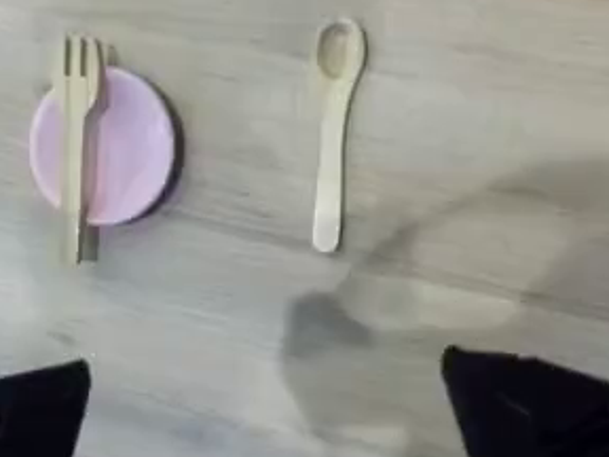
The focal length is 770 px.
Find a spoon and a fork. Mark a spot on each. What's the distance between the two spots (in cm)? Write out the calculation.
Spoon: at (341, 45), depth ≈ 36.5 cm
Fork: at (77, 79), depth ≈ 38.5 cm
Gap across the image ≈ 13.0 cm
Depth gap = 38.5 - 36.5 = 2.0 cm
Total distance = √(gap across the image² + depth gap²) = √(13.0² + 2.0²) = 13.2 cm
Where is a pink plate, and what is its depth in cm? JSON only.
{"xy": [134, 142], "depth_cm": 39.2}
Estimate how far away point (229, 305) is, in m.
0.394
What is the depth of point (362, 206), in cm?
37.2
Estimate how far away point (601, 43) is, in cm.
33.8
